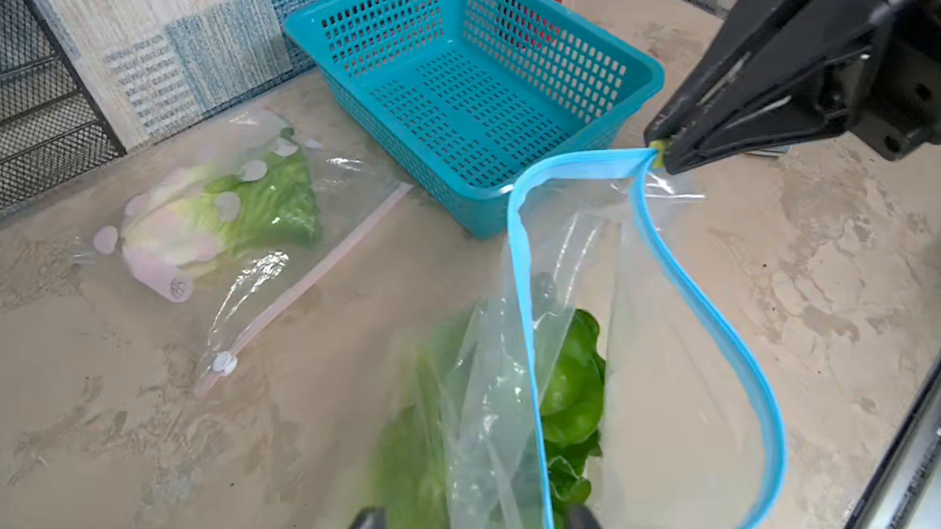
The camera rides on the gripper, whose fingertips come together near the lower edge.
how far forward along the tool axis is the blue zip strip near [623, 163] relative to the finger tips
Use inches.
5.1 inches
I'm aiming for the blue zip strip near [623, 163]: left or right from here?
Right
